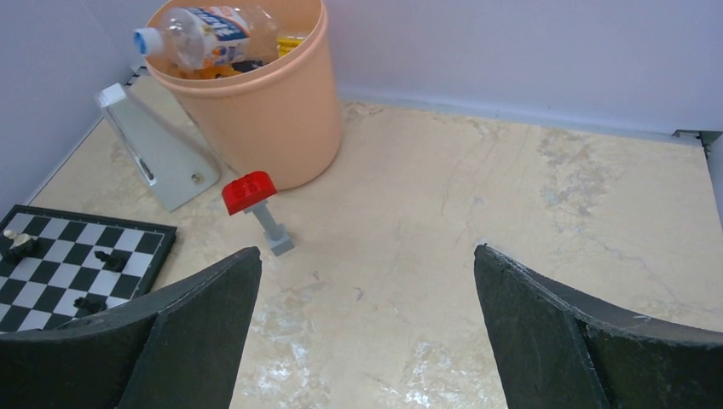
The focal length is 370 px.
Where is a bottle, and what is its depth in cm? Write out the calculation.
Location: (206, 37)
Edges: (134, 41), (277, 37)
Span in pixels = √((277 − 134)² + (41 − 37)²) = 143 px
Physical span ≈ 18.2 cm
Distance from the camera = focal length × physical span / span in pixels = 370 × 18.2 / 143 = 47.1 cm
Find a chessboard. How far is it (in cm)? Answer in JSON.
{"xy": [61, 274], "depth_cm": 55.1}
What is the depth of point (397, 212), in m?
0.58
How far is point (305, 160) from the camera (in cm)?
56.8
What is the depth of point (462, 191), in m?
0.59
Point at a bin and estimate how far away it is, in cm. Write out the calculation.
Location: (264, 112)
Edges: (172, 94), (336, 94)
Span in pixels = 336 − 172 = 164 px
Physical span ≈ 21.5 cm
Distance from the camera = focal length × physical span / span in pixels = 370 × 21.5 / 164 = 48.5 cm
